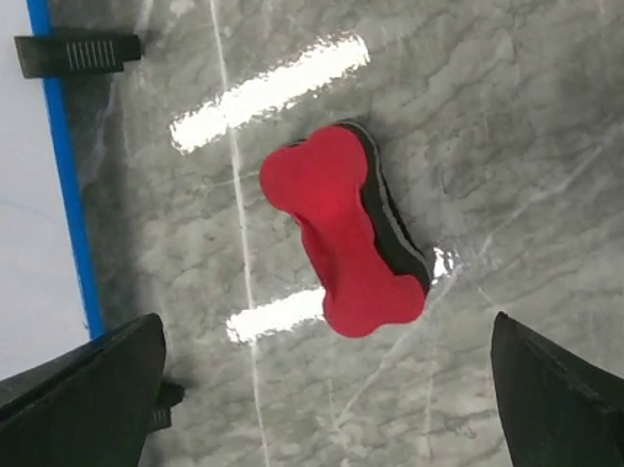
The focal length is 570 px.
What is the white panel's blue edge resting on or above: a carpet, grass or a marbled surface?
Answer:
A marbled surface
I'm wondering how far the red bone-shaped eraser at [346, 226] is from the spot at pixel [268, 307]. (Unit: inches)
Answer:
2.5 inches
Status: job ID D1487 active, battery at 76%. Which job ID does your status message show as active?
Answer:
D1487
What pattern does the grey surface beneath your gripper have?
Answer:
It has a marbled pattern with pale, irregular veins.
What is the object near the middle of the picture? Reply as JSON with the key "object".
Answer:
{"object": "red bone-shaped eraser"}
